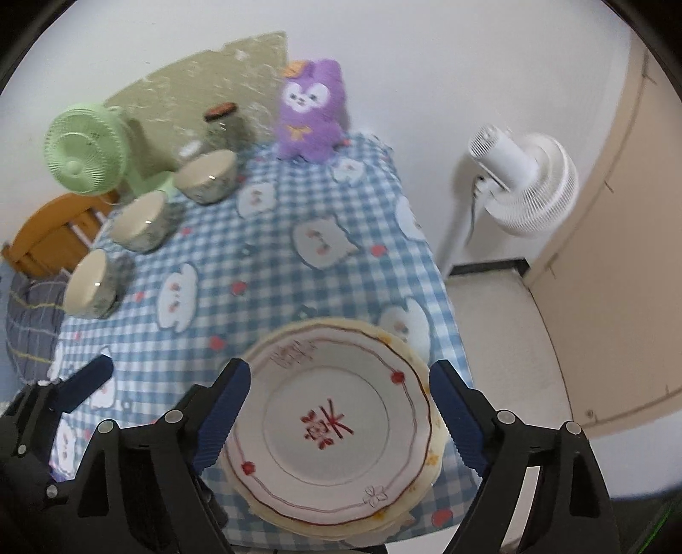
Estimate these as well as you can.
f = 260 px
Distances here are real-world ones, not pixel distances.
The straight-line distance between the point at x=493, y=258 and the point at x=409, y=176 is 70.4 cm.
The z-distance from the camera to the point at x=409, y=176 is 67.1 cm.
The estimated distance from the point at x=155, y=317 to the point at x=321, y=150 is 41.1 cm.
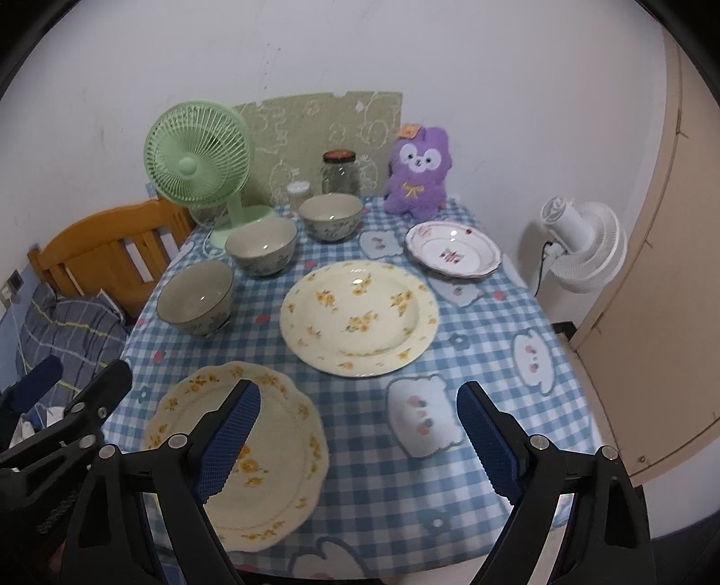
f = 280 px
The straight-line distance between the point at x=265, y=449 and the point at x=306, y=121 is 62.5 cm.
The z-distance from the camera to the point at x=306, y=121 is 51.3 cm.
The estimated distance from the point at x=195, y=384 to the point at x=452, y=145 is 71.4 cm.
